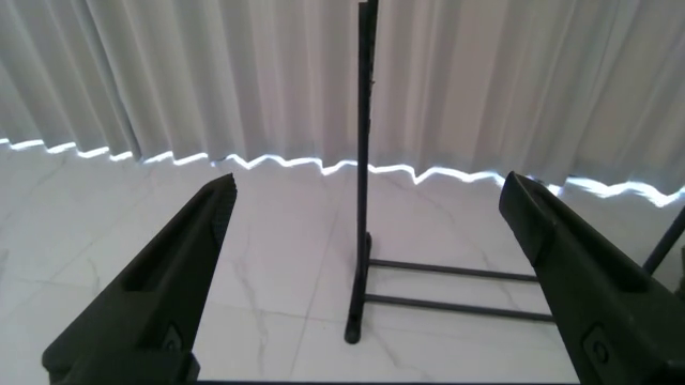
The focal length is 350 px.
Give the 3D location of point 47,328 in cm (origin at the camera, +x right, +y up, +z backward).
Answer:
(-76.7, -34.9, -88.8)

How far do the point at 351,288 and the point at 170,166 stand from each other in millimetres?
1105

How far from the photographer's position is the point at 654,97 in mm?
1234

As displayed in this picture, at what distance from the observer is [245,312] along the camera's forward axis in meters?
0.945

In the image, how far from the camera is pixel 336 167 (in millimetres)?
1602

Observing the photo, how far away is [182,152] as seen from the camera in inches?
65.33

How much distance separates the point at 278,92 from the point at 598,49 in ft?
3.924

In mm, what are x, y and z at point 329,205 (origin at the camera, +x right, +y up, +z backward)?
(-49, -43, -1375)

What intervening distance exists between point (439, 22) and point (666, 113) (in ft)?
3.006

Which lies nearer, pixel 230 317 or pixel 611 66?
pixel 230 317

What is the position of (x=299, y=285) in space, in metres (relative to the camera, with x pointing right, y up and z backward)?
(-0.126, -0.269, -1.030)

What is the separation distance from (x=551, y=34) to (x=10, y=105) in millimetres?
2411

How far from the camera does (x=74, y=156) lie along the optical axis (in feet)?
5.542

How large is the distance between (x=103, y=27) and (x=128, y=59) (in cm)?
13.8

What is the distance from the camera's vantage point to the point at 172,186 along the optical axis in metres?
1.474

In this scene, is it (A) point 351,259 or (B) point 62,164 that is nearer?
(A) point 351,259

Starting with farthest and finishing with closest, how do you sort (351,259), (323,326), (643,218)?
1. (643,218)
2. (351,259)
3. (323,326)

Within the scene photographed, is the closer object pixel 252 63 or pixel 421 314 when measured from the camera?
pixel 421 314

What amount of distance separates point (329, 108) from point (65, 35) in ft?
3.695

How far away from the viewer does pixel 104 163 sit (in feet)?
5.386

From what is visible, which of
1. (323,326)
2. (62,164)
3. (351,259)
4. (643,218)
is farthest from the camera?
(62,164)

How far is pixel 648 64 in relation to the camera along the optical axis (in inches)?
46.84

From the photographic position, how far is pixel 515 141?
1408 mm
